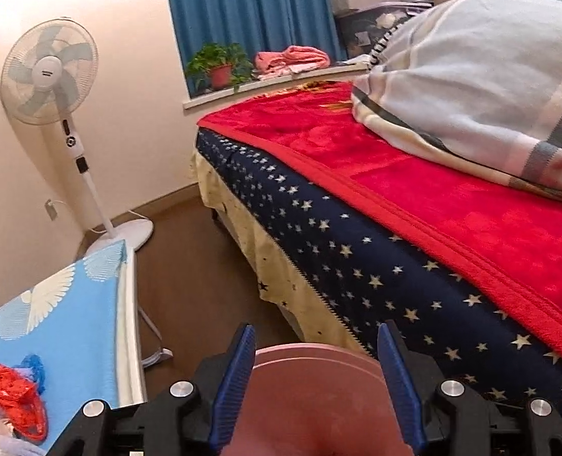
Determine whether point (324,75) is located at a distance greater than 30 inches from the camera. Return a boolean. True
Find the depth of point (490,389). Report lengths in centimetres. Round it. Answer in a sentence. The depth of point (490,389) is 13 centimetres.
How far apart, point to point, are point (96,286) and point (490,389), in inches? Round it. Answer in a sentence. A straight line from point (96,286) to point (490,389) would be 22 inches long.
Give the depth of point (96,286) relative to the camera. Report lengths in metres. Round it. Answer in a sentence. From the lens, point (96,286) is about 0.47 metres away.
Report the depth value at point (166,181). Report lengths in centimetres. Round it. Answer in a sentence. Point (166,181) appears at a camera distance of 153 centimetres.
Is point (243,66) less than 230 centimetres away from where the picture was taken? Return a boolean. True
